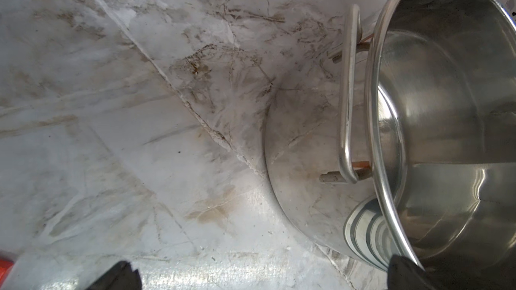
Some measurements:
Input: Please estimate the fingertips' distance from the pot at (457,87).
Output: approx. 32.6 cm
